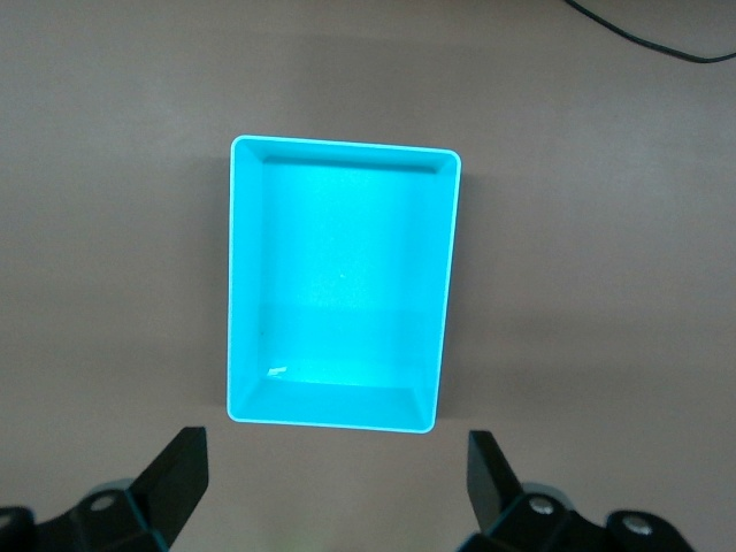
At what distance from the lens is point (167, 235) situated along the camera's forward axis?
57.4cm

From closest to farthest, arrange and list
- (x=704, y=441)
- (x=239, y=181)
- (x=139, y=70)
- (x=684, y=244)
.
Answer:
1. (x=239, y=181)
2. (x=139, y=70)
3. (x=684, y=244)
4. (x=704, y=441)

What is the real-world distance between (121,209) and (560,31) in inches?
23.30

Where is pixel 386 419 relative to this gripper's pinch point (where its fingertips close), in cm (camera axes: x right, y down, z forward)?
(3.0, 10.8, 36.4)

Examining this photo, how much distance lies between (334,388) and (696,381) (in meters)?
0.50

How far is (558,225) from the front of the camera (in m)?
0.57

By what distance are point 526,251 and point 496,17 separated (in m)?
0.29

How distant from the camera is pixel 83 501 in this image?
0.10m

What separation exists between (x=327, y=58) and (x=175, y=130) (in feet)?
0.69

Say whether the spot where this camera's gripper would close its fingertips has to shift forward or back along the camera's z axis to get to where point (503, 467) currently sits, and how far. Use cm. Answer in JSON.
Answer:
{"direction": "back", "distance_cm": 4.2}

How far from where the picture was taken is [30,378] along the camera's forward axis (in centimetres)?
60.6

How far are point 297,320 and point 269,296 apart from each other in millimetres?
48

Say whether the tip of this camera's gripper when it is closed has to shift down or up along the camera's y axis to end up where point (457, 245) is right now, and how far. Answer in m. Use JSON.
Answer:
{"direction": "up", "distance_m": 0.101}

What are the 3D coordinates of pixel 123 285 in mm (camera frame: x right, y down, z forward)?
(-327, 11, 585)

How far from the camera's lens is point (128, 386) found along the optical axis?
608mm

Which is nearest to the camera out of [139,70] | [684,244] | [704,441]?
[139,70]

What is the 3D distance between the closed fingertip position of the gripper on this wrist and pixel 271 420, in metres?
0.37

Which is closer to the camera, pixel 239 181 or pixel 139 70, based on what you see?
pixel 239 181

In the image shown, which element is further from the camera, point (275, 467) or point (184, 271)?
point (275, 467)

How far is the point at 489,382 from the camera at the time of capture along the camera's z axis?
0.61 meters

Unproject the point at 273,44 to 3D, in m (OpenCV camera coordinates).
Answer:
(-0.119, -0.284, 0.537)

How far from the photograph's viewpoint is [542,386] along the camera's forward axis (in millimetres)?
608

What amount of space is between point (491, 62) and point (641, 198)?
10.15 inches

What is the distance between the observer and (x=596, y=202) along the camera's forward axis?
568 millimetres

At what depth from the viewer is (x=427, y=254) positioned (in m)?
0.57

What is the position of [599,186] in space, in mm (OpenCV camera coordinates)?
(292, -116, 565)
